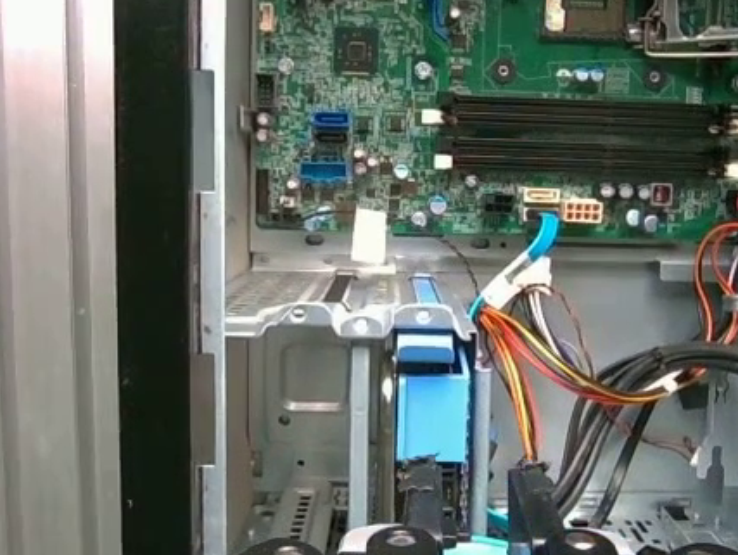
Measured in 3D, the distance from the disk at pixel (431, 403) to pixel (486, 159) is 15.8 cm.
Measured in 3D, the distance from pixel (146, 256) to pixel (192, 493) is 6.6 cm.
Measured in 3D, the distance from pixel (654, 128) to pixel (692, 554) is 25.9 cm.
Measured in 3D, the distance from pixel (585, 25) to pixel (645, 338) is 16.6 cm.
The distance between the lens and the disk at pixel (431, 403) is 20.6 cm.
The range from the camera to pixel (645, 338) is 35.8 cm.
